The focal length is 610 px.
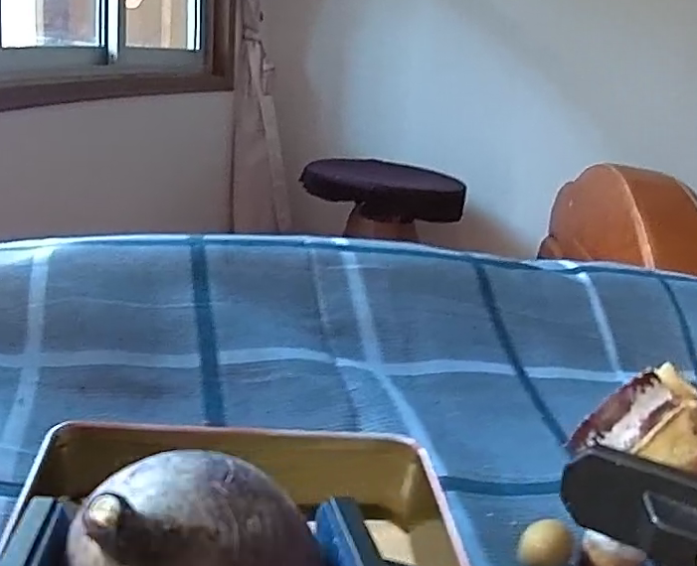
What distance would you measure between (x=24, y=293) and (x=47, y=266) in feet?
0.08

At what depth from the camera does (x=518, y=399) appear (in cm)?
37.1

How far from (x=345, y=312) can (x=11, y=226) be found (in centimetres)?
118.7

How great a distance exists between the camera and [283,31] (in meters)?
2.49

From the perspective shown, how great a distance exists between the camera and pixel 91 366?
1.040 ft

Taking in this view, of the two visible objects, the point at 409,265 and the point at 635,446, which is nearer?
the point at 635,446

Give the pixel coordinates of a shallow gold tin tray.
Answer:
[230, 438]

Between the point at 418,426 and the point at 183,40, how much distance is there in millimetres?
2157

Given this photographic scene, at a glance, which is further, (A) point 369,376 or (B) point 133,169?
(B) point 133,169

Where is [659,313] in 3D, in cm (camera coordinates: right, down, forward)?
(27.8, 1.7, 48.7)

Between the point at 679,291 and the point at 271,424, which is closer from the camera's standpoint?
the point at 271,424

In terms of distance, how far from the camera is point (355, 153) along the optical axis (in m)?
2.60

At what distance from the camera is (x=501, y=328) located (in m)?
0.42

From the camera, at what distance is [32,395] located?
0.29m

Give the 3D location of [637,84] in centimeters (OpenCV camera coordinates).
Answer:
(123.2, -82.3, 222.4)

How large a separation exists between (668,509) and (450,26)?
252.9cm

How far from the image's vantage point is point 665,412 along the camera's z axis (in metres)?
0.12

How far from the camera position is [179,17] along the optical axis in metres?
2.09
